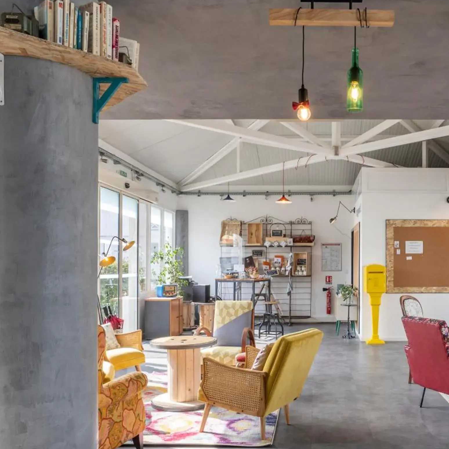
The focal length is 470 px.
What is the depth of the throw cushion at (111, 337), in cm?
556.2
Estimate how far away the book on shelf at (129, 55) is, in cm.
233.4
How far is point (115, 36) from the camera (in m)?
2.230
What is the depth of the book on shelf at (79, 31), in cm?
209.2
